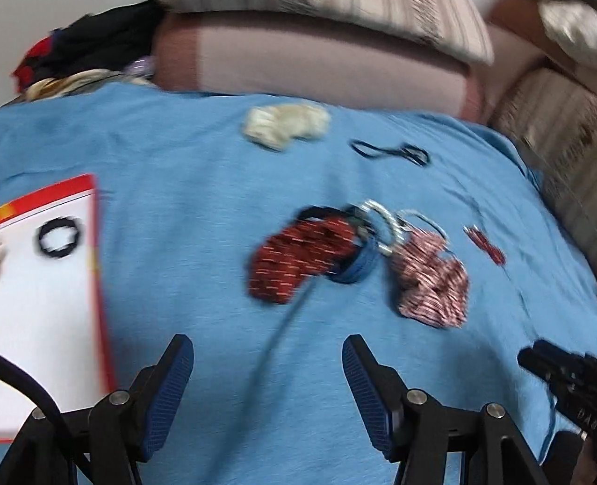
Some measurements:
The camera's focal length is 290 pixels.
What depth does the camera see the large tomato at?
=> There isn't a large tomato in this view.
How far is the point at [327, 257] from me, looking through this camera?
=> Roughly 23.7 centimetres.
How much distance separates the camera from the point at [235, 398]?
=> Roughly 17.8 centimetres.
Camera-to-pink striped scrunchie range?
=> Roughly 23.9 centimetres.
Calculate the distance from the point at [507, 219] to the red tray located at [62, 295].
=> Roughly 58.9 centimetres.
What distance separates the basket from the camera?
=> I can't tell, because I don't see any basket.
